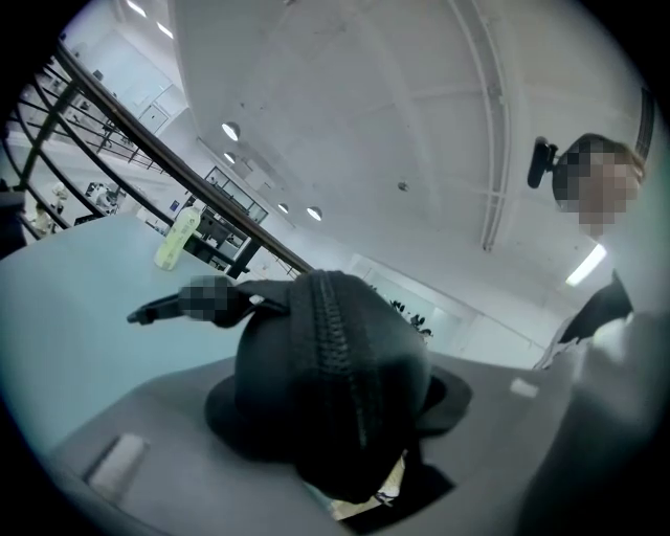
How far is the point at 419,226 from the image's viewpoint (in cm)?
385.3

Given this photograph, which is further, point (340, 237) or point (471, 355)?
point (340, 237)

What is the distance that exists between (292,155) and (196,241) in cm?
528.7

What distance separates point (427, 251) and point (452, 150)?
226.7 cm

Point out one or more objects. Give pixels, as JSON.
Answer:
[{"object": "case", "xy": [326, 347]}]

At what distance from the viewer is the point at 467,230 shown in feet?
9.734

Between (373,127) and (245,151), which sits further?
(245,151)

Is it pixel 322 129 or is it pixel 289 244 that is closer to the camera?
pixel 322 129

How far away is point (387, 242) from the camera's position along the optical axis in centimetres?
421.1

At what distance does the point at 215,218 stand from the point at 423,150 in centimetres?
853.4

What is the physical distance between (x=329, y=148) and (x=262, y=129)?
8.386ft

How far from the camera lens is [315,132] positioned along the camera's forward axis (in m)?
3.131

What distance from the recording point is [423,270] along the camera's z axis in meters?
3.414

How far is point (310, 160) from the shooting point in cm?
421.7

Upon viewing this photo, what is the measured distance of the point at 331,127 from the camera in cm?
278.1

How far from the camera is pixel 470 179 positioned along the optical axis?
2.014 metres

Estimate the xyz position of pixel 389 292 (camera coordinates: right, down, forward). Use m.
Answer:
(1.833, 0.901, 5.594)

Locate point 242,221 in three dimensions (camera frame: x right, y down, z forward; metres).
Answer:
(-0.454, -0.218, 0.652)
